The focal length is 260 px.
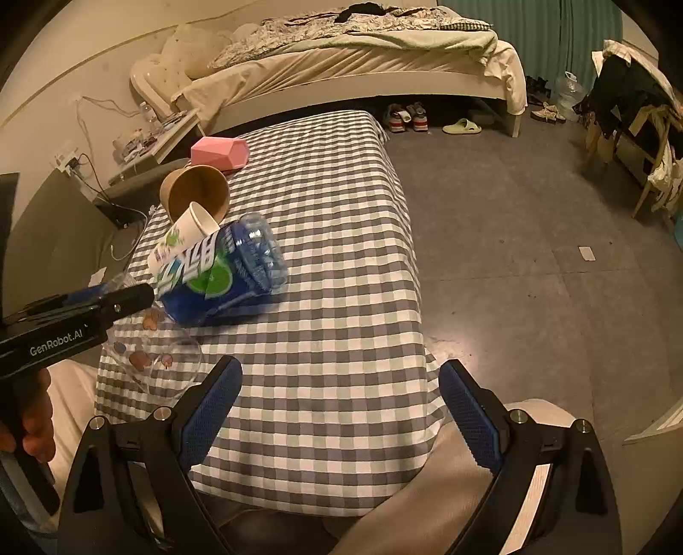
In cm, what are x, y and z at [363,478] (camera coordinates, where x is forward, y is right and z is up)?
(14.6, 1.5, -13.2)

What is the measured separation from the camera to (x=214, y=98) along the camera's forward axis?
1052 mm

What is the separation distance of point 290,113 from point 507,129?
4.384 feet

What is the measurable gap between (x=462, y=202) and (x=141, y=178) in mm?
1229

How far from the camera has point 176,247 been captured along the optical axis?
22.4 cm

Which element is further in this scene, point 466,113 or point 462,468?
point 466,113

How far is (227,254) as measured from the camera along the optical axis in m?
0.186

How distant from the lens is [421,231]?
0.891m

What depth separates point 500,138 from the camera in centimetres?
114.7

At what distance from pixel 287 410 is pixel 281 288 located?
11.0 cm

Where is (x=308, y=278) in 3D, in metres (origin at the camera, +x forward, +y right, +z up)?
(0.239, -0.030, 0.008)

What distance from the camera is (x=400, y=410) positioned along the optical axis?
0.167 metres

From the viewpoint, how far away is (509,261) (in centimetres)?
76.3

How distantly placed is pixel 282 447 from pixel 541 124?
2248 millimetres

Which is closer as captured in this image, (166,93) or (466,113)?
(166,93)

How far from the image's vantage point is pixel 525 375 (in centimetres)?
57.8

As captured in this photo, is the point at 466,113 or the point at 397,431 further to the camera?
the point at 466,113

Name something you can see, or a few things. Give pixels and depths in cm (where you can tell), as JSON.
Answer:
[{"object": "table", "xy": [342, 299], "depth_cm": 22.2}, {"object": "pale slipper", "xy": [462, 127], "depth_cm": 119.1}, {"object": "low bed", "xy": [363, 64], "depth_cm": 93.8}, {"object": "chair", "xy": [636, 124]}, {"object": "floor", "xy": [534, 256], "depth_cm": 75.0}]
